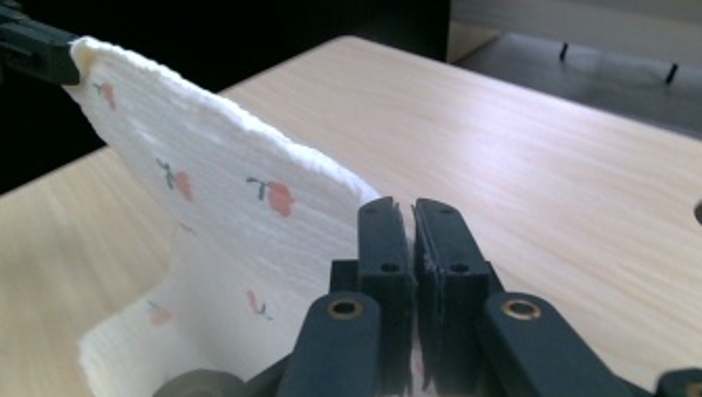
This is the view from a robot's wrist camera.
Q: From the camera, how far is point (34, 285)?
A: 15.4 in
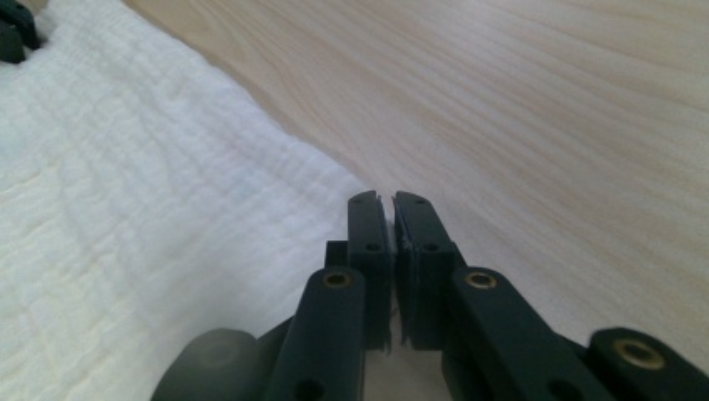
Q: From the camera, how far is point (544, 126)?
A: 5.0 in
